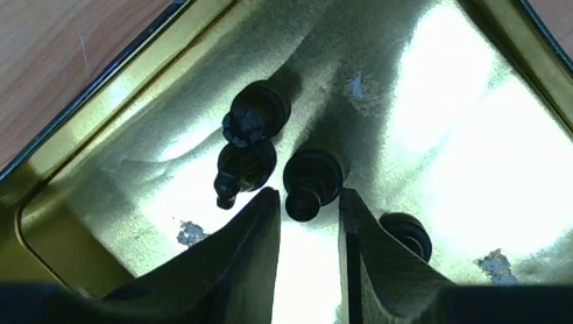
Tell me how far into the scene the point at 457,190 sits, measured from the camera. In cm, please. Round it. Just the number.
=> 16
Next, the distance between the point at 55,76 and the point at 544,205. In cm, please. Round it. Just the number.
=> 17
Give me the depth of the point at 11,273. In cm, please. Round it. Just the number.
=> 18
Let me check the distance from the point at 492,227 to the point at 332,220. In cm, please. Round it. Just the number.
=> 5
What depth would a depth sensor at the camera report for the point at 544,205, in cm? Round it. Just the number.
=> 16
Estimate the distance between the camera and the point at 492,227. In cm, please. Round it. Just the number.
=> 16
